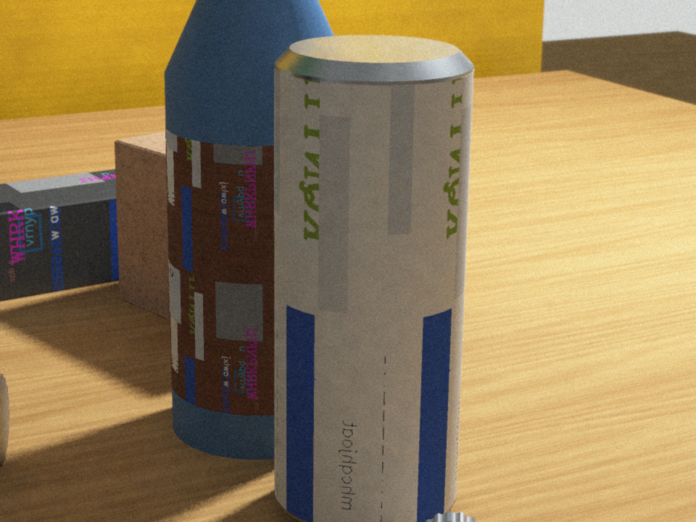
the spot at 675,70 depth estimate = 544.0 centimeters.
depth reading for the spot at 35,370 = 52.0 centimeters.
dist the can at 369,275 to the spot at 431,358 = 3.1 centimeters.
